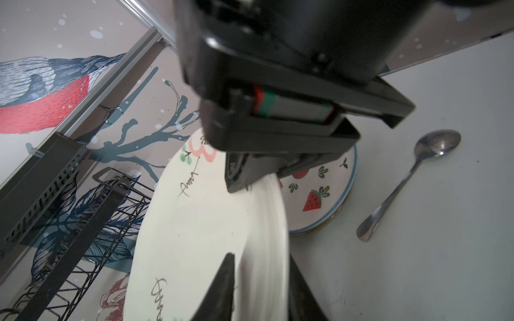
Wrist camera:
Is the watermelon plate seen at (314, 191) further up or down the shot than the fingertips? In the shot, the watermelon plate seen at (314, 191) appears further up.
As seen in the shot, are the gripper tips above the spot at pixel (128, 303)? Yes.
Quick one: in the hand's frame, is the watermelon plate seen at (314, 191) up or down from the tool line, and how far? The gripper should go 90 mm down.
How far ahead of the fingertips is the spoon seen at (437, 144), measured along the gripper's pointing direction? Close to 139 mm.
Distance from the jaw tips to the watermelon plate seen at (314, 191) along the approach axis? 175 mm from the fingertips.
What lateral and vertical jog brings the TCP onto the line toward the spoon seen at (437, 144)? Roughly 225 mm right and 2 mm up.
